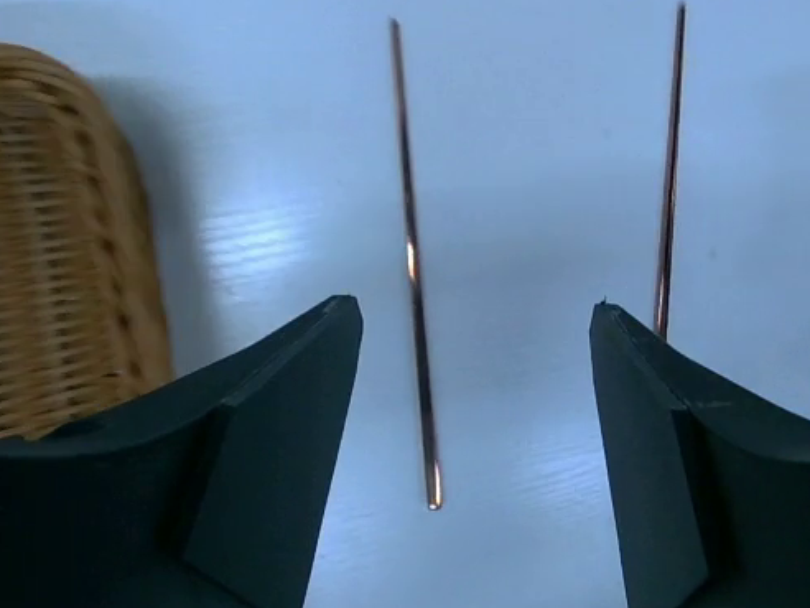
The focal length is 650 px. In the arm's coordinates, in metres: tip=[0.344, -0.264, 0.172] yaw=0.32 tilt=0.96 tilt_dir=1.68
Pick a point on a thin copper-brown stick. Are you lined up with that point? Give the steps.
Thin copper-brown stick: at (435, 491)
Where the gripper would land if it went straight down: (390, 293)
Gap right in the picture ≈ 0.023 m
Gap up in the picture ≈ -0.093 m
Picture right, in the arm's axes = (cos(yaw), sin(yaw)) = (cos(0.32), sin(0.32)) = (0.949, 0.315)
Picture up, in the arm's axes = (-sin(yaw), cos(yaw)) = (-0.315, 0.949)
Move = gap right × picture right + gap up × picture up = 0.023 × (0.949, 0.315) + (-0.093) × (-0.315, 0.949) = (0.051, -0.081) m
New position = tip + move = (0.344, -0.264) + (0.051, -0.081) = (0.395, -0.345) m
Length of the move = √(0.051² + (-0.081)²) = 0.096 m
Lined up (within 0.02 m)? 0.096 ≥ 0.02, so no
